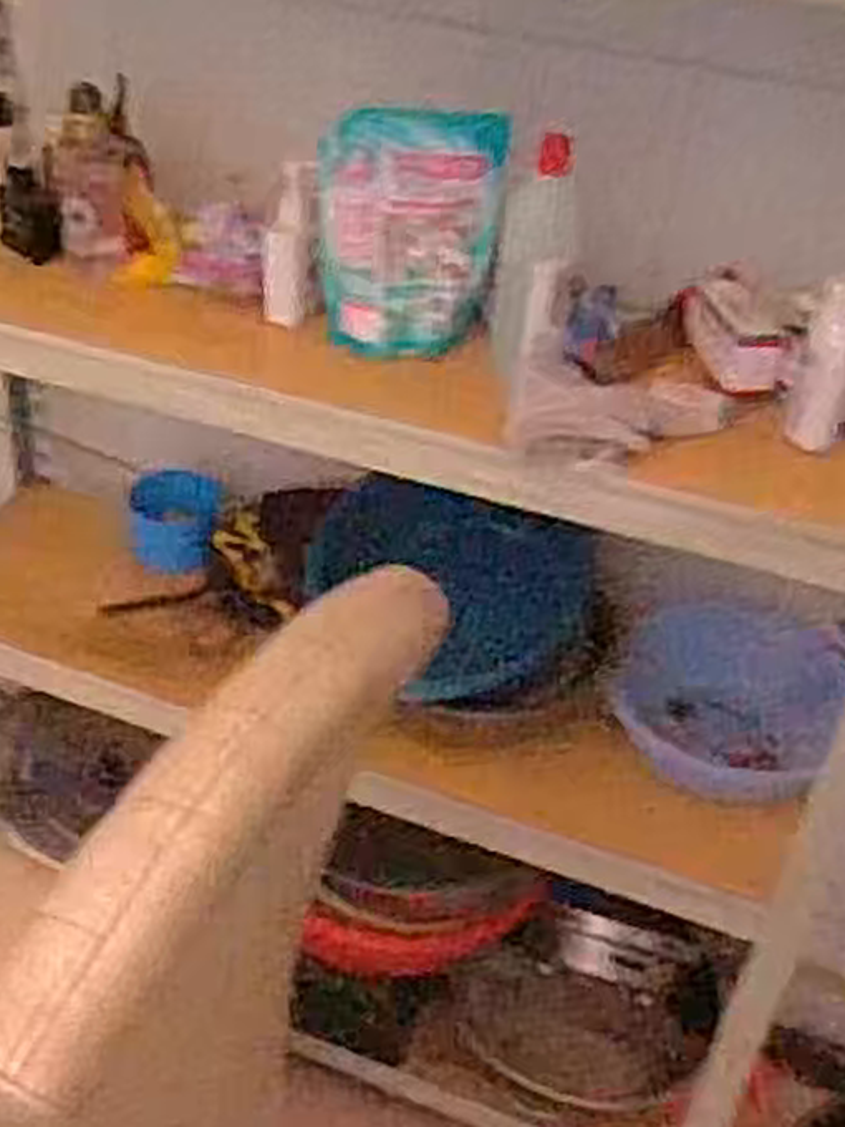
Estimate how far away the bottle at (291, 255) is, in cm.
114.1
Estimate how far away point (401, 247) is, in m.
1.067
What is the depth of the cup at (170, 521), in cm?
151.8
